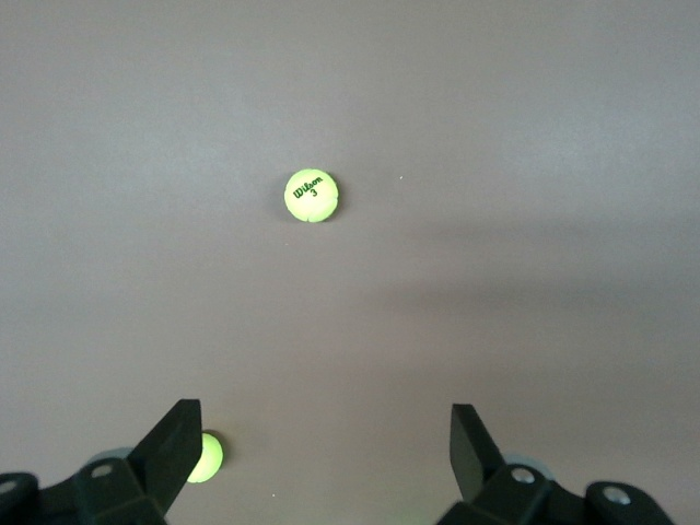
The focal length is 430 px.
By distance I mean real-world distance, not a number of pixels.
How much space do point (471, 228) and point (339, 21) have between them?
32.5 centimetres

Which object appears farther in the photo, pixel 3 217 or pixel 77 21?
pixel 3 217

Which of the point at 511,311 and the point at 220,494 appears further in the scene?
the point at 220,494

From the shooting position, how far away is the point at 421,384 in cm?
63.6

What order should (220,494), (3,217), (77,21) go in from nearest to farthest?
(77,21), (3,217), (220,494)

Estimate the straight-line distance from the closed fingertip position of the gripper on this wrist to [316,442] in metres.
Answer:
0.534

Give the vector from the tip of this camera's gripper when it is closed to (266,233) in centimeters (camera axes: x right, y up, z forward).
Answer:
(-11.2, 11.0, 43.1)

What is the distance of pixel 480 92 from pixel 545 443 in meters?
0.530

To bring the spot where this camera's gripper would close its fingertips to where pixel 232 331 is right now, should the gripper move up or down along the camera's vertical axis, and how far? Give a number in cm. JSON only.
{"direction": "down", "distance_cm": 3.3}

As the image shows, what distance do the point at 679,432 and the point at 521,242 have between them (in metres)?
0.399

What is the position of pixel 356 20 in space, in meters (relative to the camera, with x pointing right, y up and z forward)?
(0.003, 0.320, 0.545)

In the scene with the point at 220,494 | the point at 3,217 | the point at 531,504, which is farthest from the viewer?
the point at 220,494

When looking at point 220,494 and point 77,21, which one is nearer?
point 77,21

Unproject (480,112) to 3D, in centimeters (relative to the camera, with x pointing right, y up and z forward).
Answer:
(17.1, 20.8, 56.6)

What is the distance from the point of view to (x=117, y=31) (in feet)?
1.798

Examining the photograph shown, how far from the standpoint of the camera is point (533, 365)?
0.630m

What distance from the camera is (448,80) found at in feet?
1.833

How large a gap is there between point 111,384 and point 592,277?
73.0cm

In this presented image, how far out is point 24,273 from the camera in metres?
0.606

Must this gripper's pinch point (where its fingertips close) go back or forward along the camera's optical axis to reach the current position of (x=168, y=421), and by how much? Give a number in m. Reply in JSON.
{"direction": "back", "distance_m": 0.028}

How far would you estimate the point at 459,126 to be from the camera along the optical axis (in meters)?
0.569

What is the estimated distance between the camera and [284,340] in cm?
62.4

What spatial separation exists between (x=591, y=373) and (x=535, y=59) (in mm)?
456

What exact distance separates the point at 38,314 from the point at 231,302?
286 mm

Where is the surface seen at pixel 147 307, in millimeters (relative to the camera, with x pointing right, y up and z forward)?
(-301, -59, 615)

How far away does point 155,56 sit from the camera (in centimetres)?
55.4

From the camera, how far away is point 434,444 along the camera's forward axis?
0.654 meters
